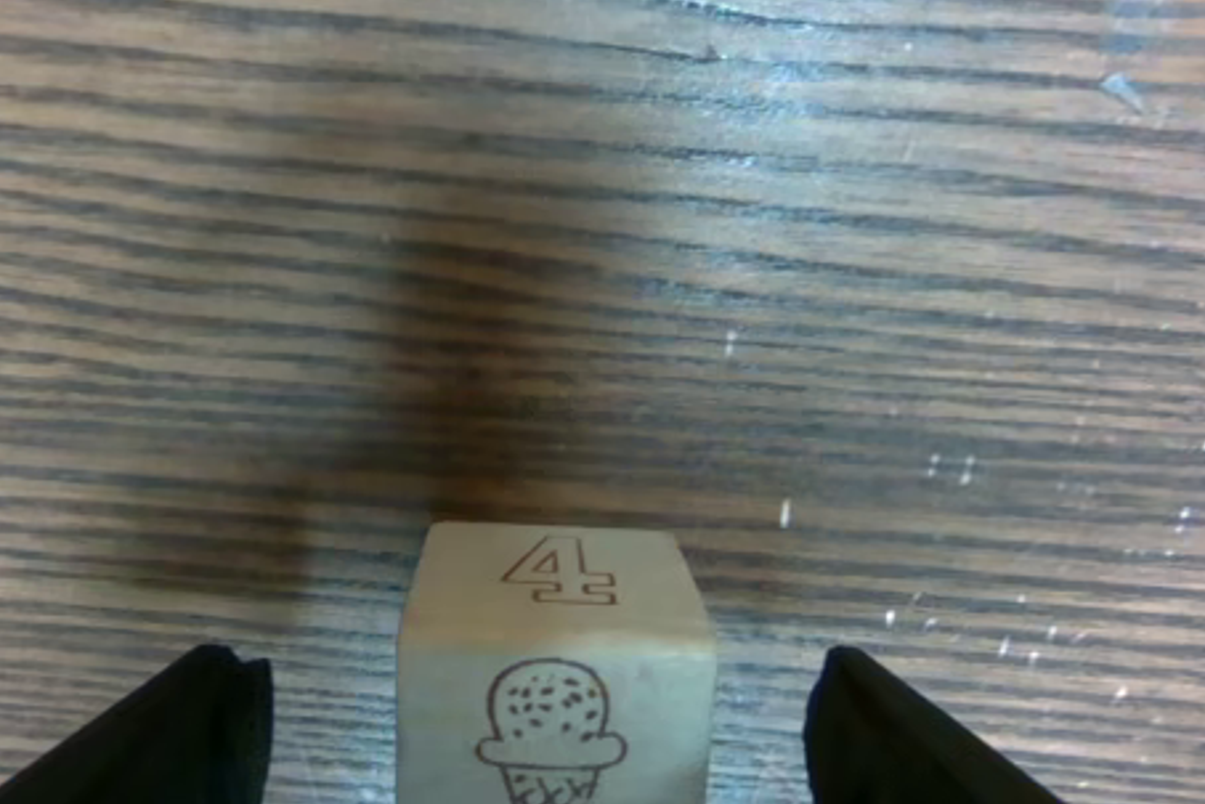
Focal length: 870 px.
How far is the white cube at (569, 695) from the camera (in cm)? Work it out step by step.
Real size: about 2.9 cm
Opposite edges: (399, 695), (712, 695)
Size in pixels = 712 - 399 = 313 px
Depth = focal length * real size / size in pixels = 870 * 2.9 / 313 = 8.1 cm
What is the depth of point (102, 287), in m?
0.10
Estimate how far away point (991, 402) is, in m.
0.10
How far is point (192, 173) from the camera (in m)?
0.10
